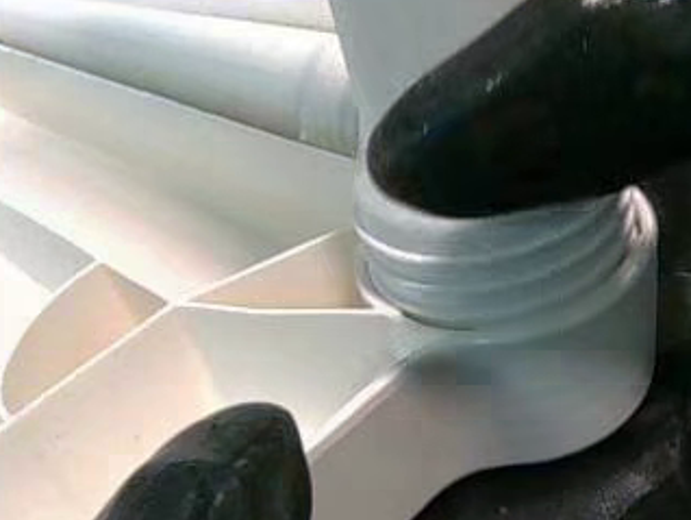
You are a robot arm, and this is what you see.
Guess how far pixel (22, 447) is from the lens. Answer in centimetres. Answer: around 12.9 cm
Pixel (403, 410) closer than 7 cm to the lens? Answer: no
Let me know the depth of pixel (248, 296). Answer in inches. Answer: around 5.8 in
